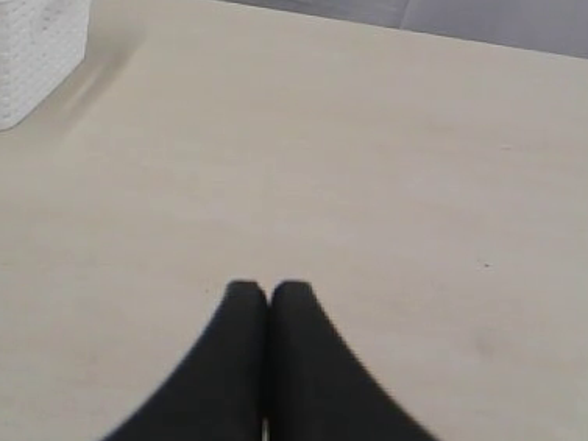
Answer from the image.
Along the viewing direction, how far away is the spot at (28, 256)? Relative to the camera, the spot at (28, 256) sits at a depth of 0.382 meters.
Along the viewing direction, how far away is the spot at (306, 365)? Relative to the camera, the spot at (306, 365) sits at a depth of 0.091 meters.
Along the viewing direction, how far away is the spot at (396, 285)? Relative to the camera, the spot at (396, 285) sits at a depth of 0.410 meters.
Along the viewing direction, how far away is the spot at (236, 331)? Relative to the camera, the spot at (236, 331) sits at a depth of 0.099 meters.
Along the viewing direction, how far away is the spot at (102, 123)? Relative to the camera, the spot at (102, 123) sits at a depth of 0.485 meters.
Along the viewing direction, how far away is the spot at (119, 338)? Relative to the camera, the spot at (119, 338) sits at a depth of 0.351 meters.
